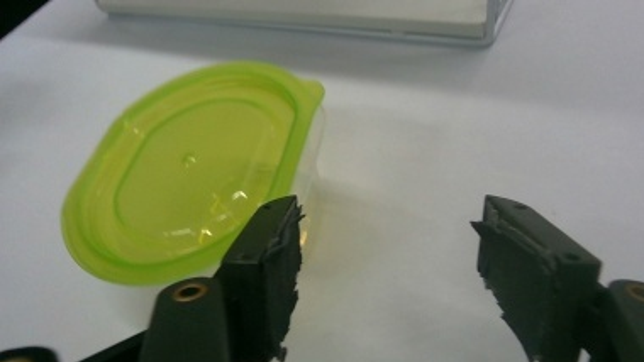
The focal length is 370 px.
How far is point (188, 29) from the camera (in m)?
0.32
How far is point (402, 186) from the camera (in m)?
0.18
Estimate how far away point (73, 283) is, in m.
0.21
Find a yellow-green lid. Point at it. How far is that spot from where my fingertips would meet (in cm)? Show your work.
Where the fingertips would meet: at (387, 224), depth ≈ 11.2 cm
Yellow-green lid: at (195, 156), depth ≈ 15.3 cm
Ahead = object depth − fingertip depth = 15.3 − 11.2 = 4.1 cm
Right of the fingertips ≈ -7.7 cm
Down from the fingertips ≈ -2.6 cm
Distance = √(ahead² + right² + down²) = √(4.1² + (-7.7)² + (-2.6)²) = 9.1 cm
